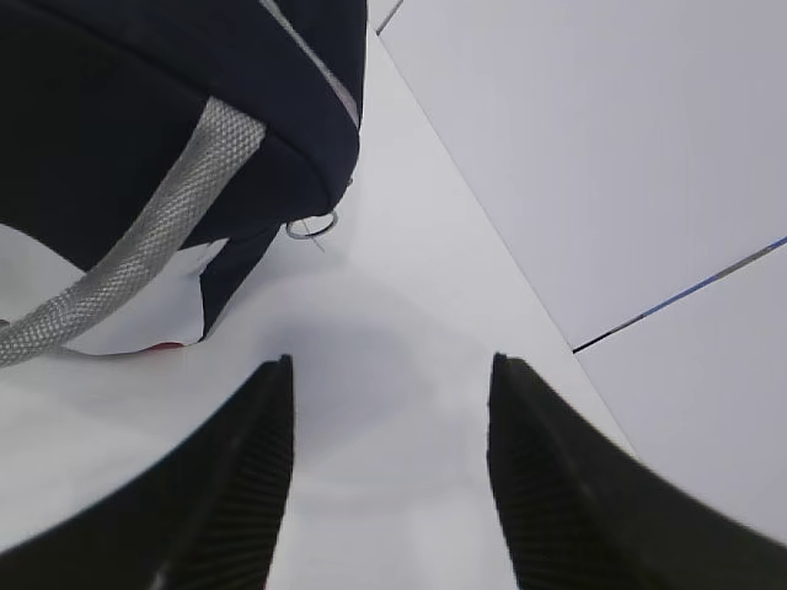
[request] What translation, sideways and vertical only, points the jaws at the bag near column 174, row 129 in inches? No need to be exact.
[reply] left by 3 inches / up by 1 inch
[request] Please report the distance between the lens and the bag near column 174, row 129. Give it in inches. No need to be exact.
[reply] 8 inches
